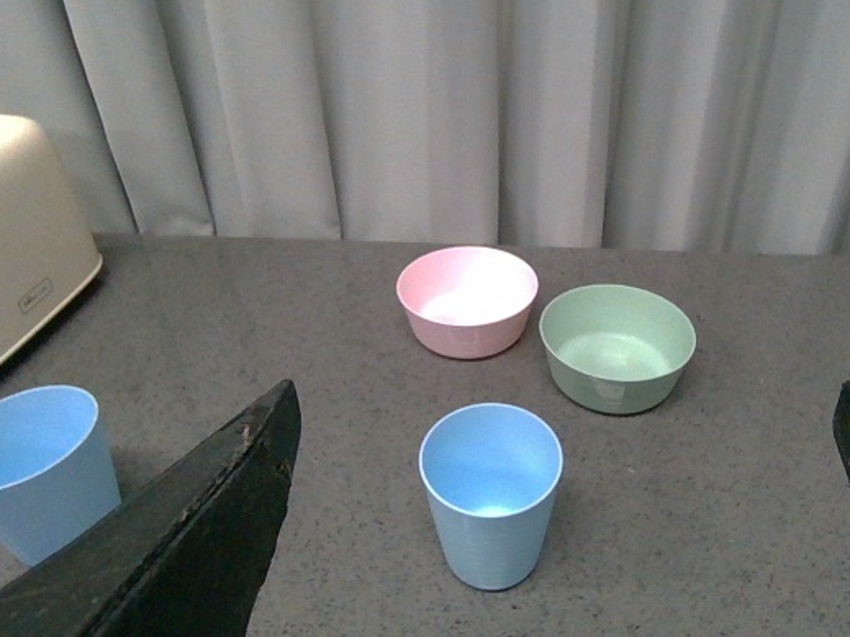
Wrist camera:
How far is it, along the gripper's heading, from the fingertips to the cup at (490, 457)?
Approximately 20.3 centimeters.
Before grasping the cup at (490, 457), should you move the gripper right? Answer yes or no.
No.
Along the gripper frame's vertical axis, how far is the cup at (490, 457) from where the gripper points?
23.6 centimeters down.
